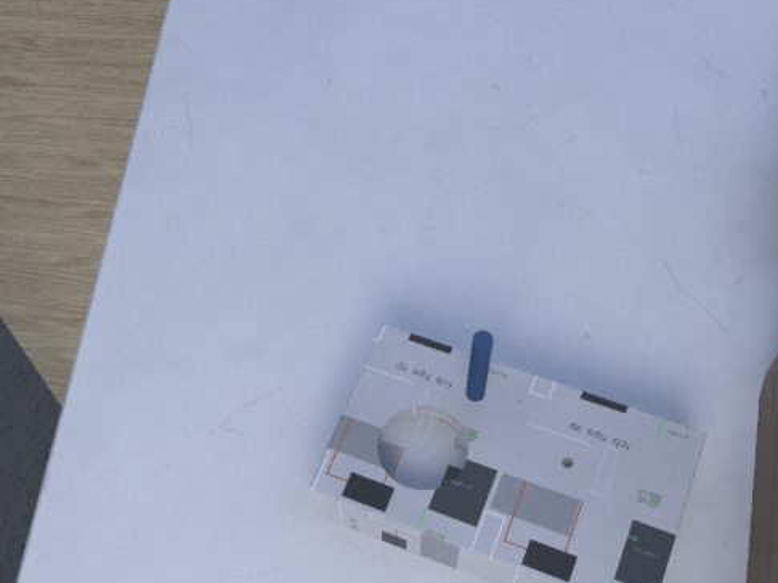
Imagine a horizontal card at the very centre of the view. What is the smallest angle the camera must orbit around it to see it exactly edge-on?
around 61°
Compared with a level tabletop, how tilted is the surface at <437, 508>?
around 0°
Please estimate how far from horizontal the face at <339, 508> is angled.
around 89°
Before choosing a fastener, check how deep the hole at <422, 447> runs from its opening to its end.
around 0.013 m
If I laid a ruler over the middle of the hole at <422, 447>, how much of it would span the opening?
around 0.035 m
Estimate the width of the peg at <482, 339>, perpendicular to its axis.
around 0.007 m
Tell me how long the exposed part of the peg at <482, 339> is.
around 0.047 m
